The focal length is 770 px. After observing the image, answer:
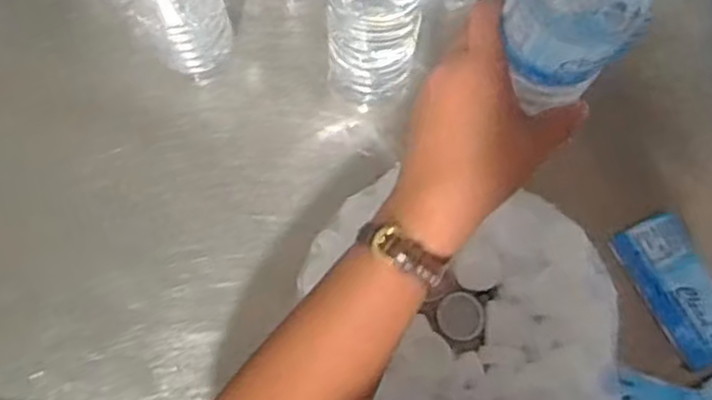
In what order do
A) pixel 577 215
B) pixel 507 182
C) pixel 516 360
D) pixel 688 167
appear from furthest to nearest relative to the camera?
pixel 577 215 > pixel 688 167 > pixel 516 360 > pixel 507 182

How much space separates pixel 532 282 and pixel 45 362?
350mm

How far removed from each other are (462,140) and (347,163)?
0.183 m

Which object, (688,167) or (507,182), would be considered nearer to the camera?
(507,182)

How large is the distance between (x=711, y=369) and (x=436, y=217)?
263 millimetres

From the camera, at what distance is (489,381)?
51.5cm

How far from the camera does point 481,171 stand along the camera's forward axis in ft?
1.332

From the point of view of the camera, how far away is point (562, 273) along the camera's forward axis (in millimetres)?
523

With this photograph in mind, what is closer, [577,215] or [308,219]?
[308,219]

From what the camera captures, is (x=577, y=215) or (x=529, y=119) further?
(x=577, y=215)

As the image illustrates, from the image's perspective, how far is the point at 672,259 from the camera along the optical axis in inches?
22.03

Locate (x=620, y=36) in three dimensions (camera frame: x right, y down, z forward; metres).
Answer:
(0.132, -0.083, 0.385)

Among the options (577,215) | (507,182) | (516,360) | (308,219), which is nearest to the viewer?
(507,182)

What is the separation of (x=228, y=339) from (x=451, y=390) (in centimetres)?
15.9

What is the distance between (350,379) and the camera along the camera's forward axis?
1.305 ft

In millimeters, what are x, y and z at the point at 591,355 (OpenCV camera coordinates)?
(148, 96, 509)

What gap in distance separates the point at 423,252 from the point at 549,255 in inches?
6.32

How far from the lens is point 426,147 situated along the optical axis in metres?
0.409

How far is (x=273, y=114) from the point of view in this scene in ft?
1.925

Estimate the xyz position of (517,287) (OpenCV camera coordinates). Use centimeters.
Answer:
(10.7, 5.6, 52.7)

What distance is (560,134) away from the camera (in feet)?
1.406

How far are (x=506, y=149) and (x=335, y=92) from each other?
0.696ft

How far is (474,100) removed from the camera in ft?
1.327
